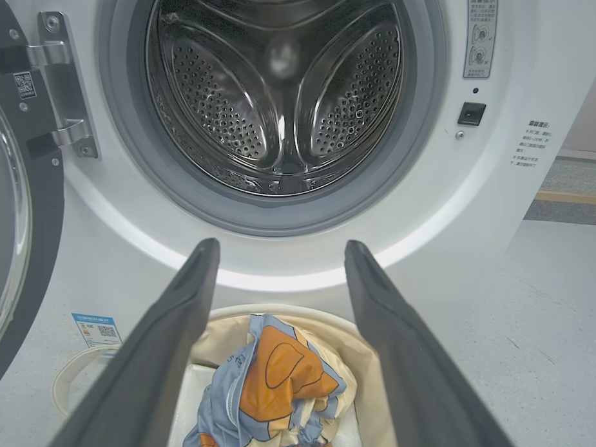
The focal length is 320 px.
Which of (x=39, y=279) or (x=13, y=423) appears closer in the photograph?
(x=39, y=279)

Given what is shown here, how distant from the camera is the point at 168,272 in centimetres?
43.5

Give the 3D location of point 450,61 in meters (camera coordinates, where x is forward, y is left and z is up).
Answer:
(0.293, -0.143, 0.152)

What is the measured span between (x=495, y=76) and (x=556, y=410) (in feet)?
2.096

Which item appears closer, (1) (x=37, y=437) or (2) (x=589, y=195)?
(1) (x=37, y=437)

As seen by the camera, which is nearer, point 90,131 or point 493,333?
point 90,131

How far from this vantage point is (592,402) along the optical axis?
602 millimetres

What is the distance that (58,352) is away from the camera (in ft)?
2.037

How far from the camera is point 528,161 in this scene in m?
0.330

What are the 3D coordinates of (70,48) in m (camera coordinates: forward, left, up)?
(0.286, 0.216, 0.166)

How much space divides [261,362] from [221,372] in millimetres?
80

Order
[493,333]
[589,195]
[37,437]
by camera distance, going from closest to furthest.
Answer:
[37,437] < [493,333] < [589,195]

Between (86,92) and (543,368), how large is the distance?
0.913m

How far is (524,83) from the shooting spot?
289 mm

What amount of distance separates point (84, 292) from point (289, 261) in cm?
31.3

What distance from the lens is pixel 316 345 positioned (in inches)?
17.12

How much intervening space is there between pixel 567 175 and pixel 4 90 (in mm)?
1666

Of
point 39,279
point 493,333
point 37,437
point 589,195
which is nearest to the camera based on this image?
point 39,279

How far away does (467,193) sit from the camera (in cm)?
36.0

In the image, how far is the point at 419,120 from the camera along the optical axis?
0.323 m

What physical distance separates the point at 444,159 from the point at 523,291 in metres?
0.702

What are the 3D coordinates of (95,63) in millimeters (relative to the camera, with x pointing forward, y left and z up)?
(296, 197, 155)

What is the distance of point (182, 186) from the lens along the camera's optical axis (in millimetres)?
390
